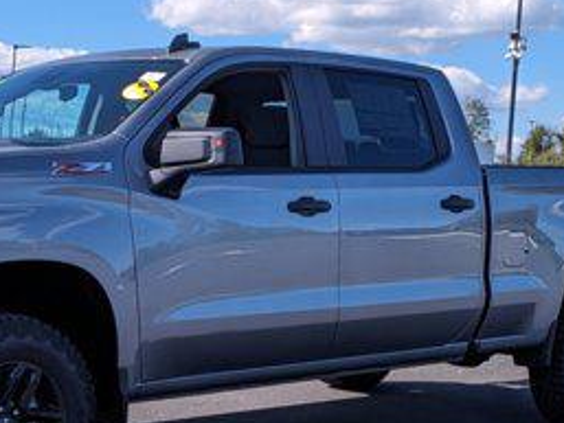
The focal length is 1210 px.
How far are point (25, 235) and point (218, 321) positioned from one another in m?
1.02

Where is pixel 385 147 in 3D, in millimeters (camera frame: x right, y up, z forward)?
(496, 310, 6017)

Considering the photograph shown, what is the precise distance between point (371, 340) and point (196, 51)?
158 cm

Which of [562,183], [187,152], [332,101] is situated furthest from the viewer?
[562,183]

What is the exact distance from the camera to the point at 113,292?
4.63 metres

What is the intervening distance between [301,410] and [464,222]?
5.92 ft

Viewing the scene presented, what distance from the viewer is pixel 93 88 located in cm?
544

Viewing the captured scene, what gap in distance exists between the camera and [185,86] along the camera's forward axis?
516cm

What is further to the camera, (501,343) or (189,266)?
(501,343)

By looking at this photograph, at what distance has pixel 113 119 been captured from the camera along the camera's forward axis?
5.06 m

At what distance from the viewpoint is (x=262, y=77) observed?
5560 millimetres

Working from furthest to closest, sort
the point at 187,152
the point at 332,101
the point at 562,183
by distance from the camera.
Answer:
the point at 562,183
the point at 332,101
the point at 187,152

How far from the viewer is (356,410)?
7.46 metres

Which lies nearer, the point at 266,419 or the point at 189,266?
the point at 189,266

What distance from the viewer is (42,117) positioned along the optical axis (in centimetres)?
537

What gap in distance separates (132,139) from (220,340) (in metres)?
0.92

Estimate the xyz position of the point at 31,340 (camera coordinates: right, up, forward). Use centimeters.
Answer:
(-91, -47, 435)

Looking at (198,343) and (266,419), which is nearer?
(198,343)

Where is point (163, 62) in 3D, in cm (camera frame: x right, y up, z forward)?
(-53, 67, 541)

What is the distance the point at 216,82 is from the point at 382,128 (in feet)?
3.54

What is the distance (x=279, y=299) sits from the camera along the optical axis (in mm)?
5248

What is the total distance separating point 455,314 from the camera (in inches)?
242

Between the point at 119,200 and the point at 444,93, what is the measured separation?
2.48m
